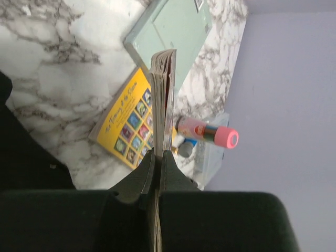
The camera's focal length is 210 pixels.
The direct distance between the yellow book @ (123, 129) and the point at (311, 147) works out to 0.605 m.
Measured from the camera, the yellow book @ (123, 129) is 0.313 m away.
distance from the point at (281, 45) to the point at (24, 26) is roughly 0.729 m
